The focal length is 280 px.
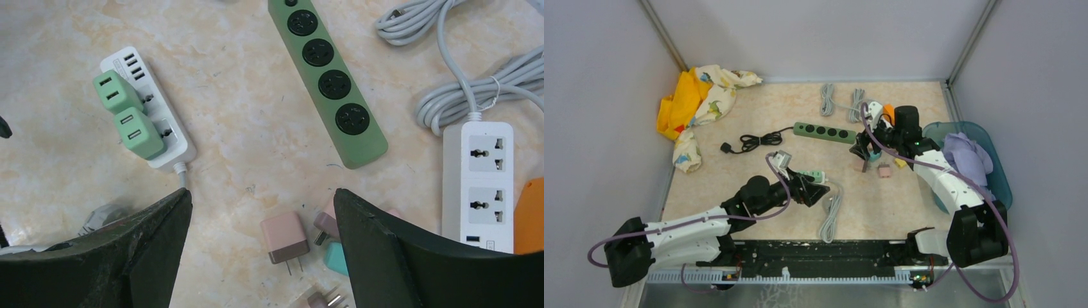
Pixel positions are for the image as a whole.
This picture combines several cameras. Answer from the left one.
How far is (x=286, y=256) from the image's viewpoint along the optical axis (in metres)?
0.275

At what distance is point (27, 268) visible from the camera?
0.047 meters

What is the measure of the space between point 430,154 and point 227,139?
0.238m

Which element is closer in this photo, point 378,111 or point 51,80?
point 378,111

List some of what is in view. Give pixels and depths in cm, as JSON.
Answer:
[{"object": "table", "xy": [243, 147], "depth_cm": 33.1}]

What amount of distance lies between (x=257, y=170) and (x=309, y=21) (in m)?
0.191

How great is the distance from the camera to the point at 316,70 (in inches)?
12.58

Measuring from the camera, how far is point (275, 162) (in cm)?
32.5

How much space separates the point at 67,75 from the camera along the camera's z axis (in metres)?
0.364

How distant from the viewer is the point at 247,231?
30.8 cm

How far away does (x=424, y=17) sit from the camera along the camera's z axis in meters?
0.321

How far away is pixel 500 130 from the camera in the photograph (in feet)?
0.859

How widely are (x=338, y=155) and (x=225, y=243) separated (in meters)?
0.163

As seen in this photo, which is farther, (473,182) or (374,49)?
(374,49)

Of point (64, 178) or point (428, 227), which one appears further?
point (64, 178)

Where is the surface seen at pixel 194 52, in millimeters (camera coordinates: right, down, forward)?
(-102, -136, 364)

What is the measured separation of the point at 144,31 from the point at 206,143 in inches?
7.38

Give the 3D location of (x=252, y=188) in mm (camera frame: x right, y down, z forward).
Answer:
(-23, 38, 319)
